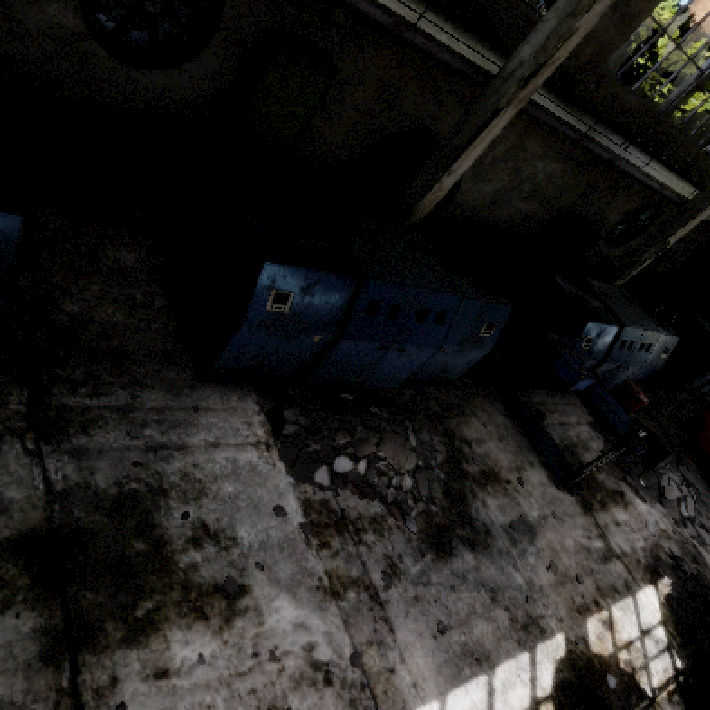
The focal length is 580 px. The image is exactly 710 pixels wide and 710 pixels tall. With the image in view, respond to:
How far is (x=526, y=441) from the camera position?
11.0 metres

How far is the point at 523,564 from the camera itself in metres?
8.67

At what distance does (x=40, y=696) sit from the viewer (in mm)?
4153

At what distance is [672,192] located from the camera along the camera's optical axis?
50.0ft

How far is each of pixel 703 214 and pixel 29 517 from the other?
16616 mm

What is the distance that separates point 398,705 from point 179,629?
7.98ft

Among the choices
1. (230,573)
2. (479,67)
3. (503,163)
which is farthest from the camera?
(503,163)

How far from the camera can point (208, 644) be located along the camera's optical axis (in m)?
5.16

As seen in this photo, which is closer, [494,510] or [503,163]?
[494,510]

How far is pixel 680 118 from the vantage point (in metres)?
25.5

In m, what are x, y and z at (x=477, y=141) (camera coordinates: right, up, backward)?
(1.98, 3.53, -9.65)

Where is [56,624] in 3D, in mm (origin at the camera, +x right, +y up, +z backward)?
(-2396, -2151, -4491)

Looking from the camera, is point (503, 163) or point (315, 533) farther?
point (503, 163)

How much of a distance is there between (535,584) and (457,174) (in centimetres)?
660

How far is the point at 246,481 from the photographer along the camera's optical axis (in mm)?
6524

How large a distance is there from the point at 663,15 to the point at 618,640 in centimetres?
2481

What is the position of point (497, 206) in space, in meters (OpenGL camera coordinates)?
(3.99, 4.25, -16.81)

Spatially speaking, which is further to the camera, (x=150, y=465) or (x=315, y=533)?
(x=315, y=533)

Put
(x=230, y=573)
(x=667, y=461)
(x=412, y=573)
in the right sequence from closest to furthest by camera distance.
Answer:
(x=230, y=573), (x=412, y=573), (x=667, y=461)

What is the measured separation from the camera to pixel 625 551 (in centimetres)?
1068

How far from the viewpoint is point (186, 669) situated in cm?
491

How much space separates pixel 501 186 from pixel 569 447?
25.1 ft

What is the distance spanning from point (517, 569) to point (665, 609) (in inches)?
139
